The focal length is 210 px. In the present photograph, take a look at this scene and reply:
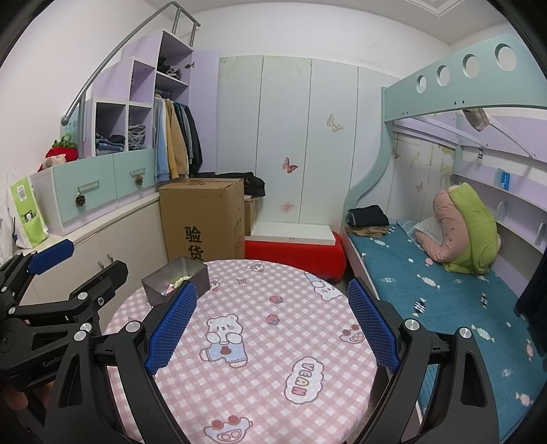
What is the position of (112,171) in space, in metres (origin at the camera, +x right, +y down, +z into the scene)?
(-0.788, -0.282, 0.820)

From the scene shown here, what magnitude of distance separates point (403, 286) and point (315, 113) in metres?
1.388

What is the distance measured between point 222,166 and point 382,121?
1.429 meters

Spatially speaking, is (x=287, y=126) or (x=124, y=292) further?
(x=287, y=126)

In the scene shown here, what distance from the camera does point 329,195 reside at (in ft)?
5.667

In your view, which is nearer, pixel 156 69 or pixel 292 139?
pixel 156 69

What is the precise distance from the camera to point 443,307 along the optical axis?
0.728 metres

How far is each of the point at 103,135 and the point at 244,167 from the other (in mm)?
1144

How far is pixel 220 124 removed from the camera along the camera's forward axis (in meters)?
1.586

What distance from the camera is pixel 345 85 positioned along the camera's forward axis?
1.363 m

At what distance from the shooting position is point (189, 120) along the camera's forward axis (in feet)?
4.547

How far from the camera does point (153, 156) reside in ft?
3.732

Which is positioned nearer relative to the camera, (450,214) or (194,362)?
(194,362)

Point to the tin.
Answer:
(176,279)

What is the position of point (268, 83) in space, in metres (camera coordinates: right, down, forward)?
(-0.013, -1.173, 1.429)

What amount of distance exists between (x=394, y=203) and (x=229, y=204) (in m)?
1.450

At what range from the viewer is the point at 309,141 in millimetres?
1582

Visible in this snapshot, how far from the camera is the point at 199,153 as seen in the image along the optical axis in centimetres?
153.5
